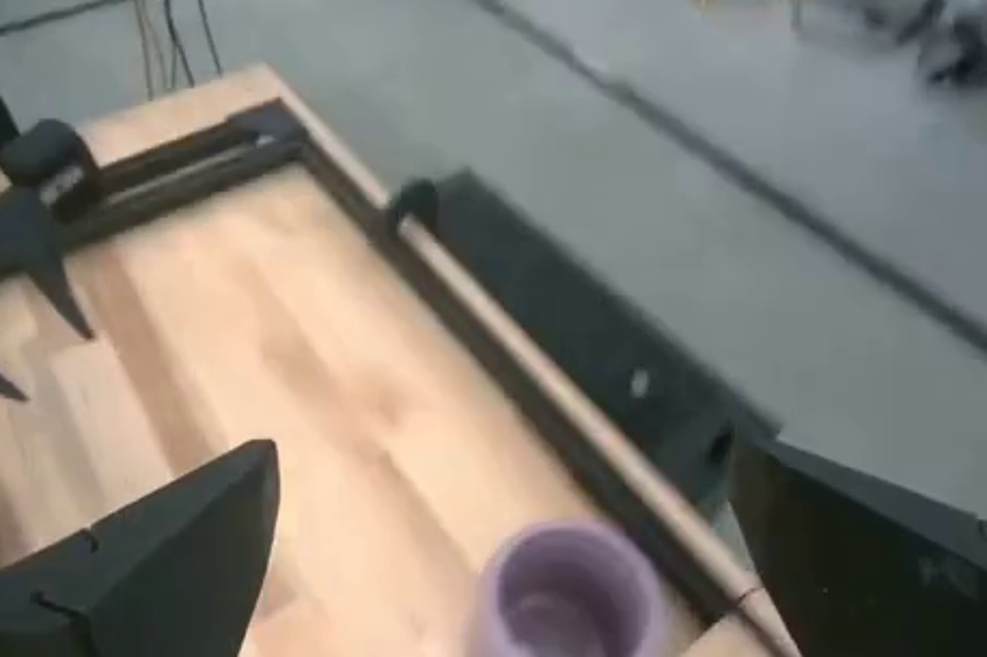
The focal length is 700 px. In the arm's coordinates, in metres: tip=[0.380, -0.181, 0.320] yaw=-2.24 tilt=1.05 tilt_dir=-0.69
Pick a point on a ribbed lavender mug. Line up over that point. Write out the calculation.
Ribbed lavender mug: pixel (572, 619)
Going straight down, the gripper lands: below the picture
Gap right in the picture ~ 0.076 m
Gap up in the picture ~ 0.074 m
Picture right, in the arm's axes = (cos(yaw), sin(yaw)) = (cos(-2.24), sin(-2.24)) = (-0.620, -0.784)
Picture up, in the arm's axes = (-sin(yaw), cos(yaw)) = (0.784, -0.620)
Move = gap right * picture right + gap up * picture up = 0.076 * (-0.620, -0.784) + 0.074 * (0.784, -0.620) = (0.011, -0.105) m
Goal = tip + move = (0.380, -0.181) + (0.011, -0.105) = (0.391, -0.286) m
Length of the move = sqrt(0.011**2 + (-0.105)**2) = 0.106 m
Lined up before moving (within 0.02 m)? 0.106 >= 0.02, so no
